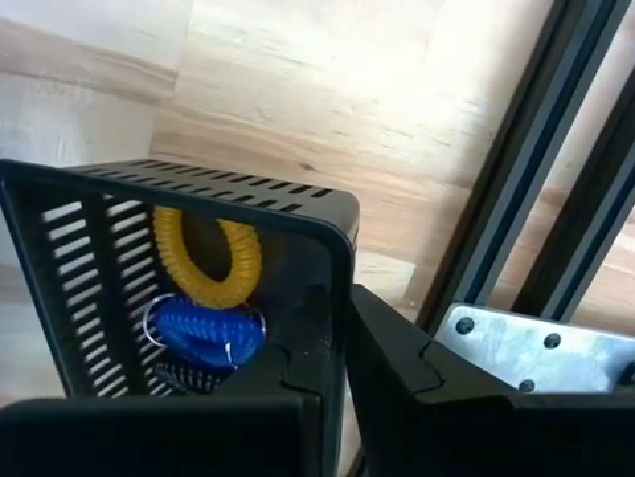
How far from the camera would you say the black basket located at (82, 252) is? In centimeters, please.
Approximately 14.8 centimeters

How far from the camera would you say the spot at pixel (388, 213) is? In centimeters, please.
Approximately 21.3 centimeters

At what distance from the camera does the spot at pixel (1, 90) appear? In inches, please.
Approximately 6.5 inches

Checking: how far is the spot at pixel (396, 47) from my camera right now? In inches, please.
Approximately 7.3 inches

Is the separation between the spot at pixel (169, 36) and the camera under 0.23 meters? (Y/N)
Y

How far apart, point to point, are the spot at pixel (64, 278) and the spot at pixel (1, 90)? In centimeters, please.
Approximately 8.4 centimeters

